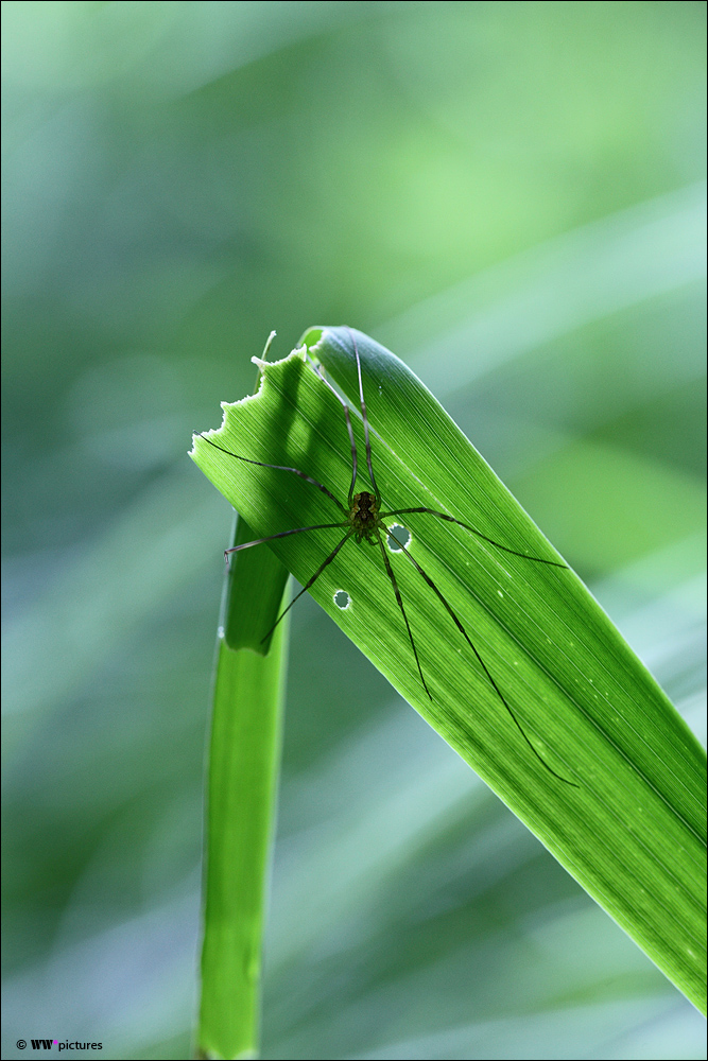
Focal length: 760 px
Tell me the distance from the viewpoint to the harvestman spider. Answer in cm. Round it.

8

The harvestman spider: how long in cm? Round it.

5

